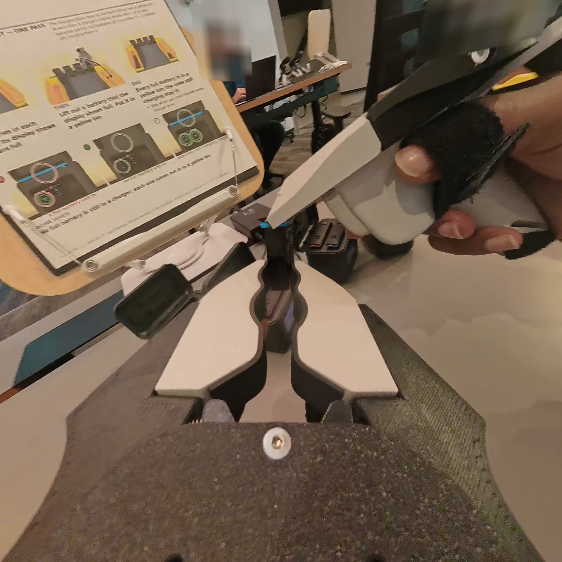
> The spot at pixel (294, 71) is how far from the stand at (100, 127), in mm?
~2156 mm.
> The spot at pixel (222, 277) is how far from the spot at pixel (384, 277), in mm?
~183 mm.
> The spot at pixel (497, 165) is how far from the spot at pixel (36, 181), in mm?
~385 mm.
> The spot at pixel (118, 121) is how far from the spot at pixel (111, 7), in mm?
~130 mm.
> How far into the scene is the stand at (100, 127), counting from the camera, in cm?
~27.5 cm.
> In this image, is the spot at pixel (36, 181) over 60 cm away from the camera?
No.
